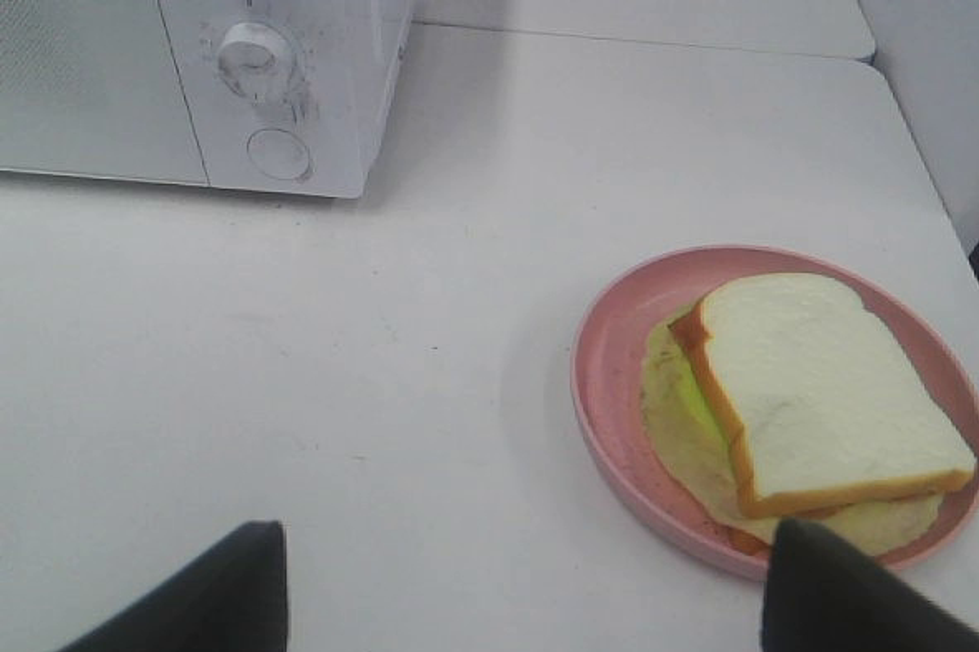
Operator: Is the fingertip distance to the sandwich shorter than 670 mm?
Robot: yes
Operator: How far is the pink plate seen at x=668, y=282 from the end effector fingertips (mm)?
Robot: 376 mm
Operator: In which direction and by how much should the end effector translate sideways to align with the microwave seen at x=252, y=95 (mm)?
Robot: 138 mm to the left
